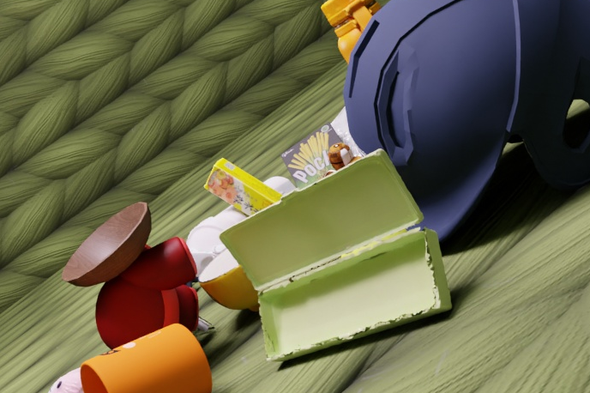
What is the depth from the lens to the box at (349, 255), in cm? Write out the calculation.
Edge pixels: (258, 299), (435, 233)
Actual size across the line of sight ≈ 15.6 cm
Apparent size = √((435 − 258)² + (299 − 233)²) = 189 px
Focal length ≈ 790 px
Depth = focal length × actual size ÷ apparent size = 790 × 15.6 ÷ 189 = 65.2 cm
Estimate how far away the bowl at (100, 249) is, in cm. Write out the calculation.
Edge pixels: (147, 203), (68, 282)
Actual size across the line of sight ≈ 11.7 cm
Apparent size = √((147 − 68)² + (282 − 203)²) = 112 px
Depth = focal length × actual size ÷ apparent size = 790 × 11.7 ÷ 112 = 82.5 cm
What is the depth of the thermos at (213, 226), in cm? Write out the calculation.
Edge pixels: (194, 263), (287, 178)
Actual size across the line of sight ≈ 17.4 cm
Apparent size = √((287 − 194)² + (263 − 178)²) = 126 px
Depth = focal length × actual size ÷ apparent size = 790 × 17.4 ÷ 126 = 109.1 cm
